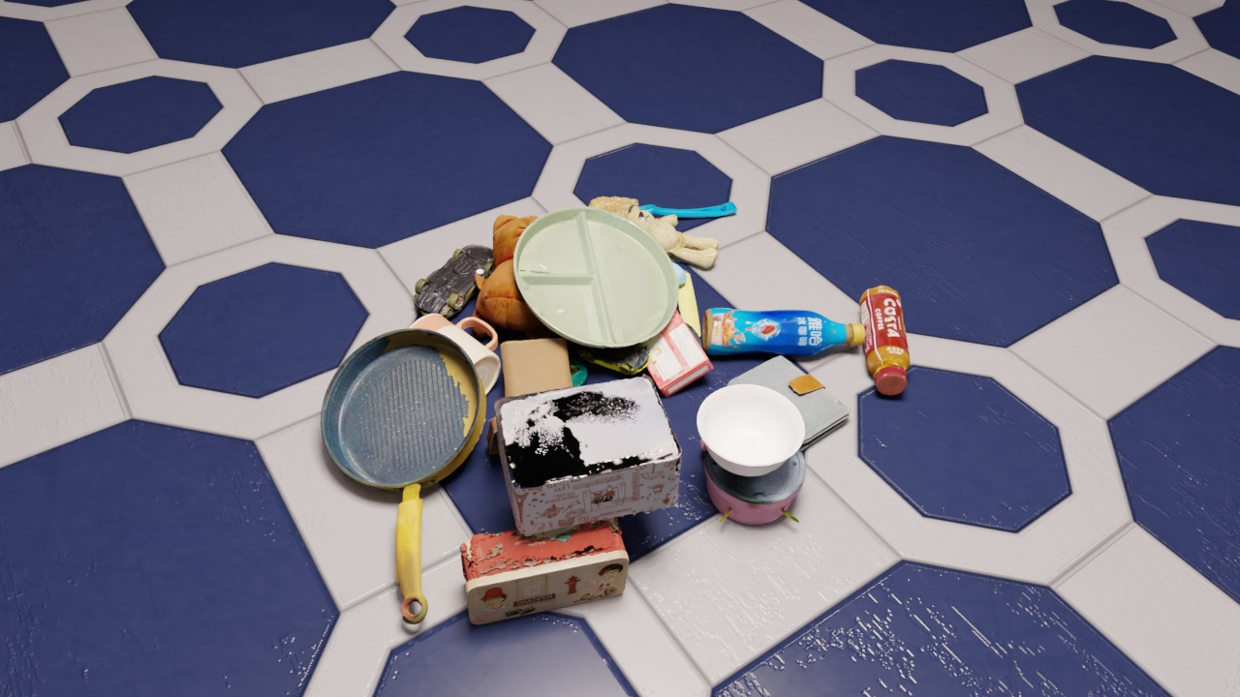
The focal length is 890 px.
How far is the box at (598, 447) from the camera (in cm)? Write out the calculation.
Edges: (503, 472), (675, 438)
True size ≈ 19.4 cm
Size in pixels = √((675 − 503)² + (472 − 438)²) = 175 px
Distance = focal length × true size / size in pixels = 890 × 19.4 / 175 = 98.7 cm
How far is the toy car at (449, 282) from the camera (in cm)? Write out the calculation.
Edges: (417, 313), (492, 253)
True size ≈ 13.9 cm
Size in pixels = √((492 − 417)² + (313 − 253)²) = 96 px
Distance = focal length × true size / size in pixels = 890 × 13.9 / 96 = 128.9 cm
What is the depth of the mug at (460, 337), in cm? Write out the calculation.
Edges: (418, 318), (495, 384)
True size ≈ 13.1 cm
Size in pixels = √((495 − 418)² + (384 − 318)²) = 101 px
Distance = focal length × true size / size in pixels = 890 × 13.1 / 101 = 115.4 cm
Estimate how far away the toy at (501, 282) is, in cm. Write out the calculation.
Edges: (511, 215), (527, 338)
True size ≈ 17.4 cm
Size in pixels = √((527 − 511)² + (338 − 215)²) = 124 px
Distance = focal length × true size / size in pixels = 890 × 17.4 / 124 = 124.9 cm
